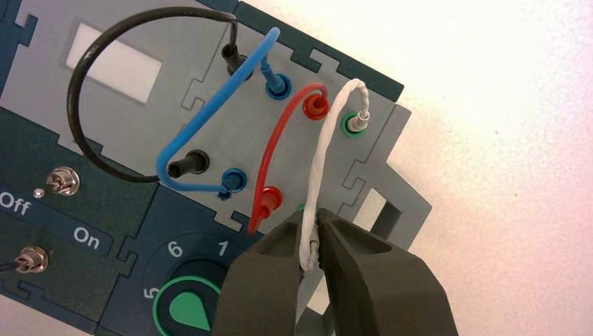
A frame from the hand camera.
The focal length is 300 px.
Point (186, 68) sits 6.3 inches from the camera.
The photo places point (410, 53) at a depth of 9.4 inches.
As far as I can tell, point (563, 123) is 9.6 inches from the camera.
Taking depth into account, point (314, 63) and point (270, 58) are 0.9 inches apart.
